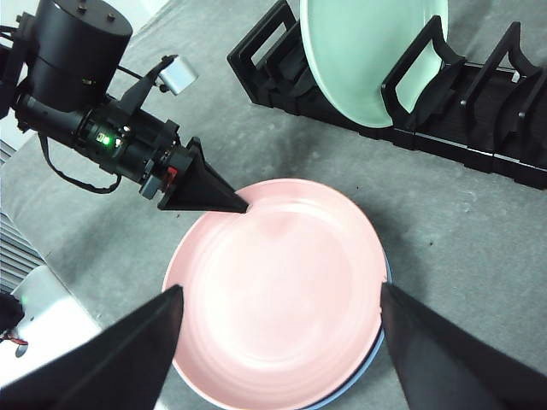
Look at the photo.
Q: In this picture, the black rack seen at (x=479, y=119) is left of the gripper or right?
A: Right.
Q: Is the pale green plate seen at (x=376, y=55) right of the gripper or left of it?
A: Right.
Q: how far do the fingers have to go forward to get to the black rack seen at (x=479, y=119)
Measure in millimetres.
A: 261 mm.
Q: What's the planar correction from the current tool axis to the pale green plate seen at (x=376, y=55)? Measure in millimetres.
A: 98 mm to the right / 70 mm up.
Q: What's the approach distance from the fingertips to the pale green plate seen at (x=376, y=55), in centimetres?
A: 32.1 cm.
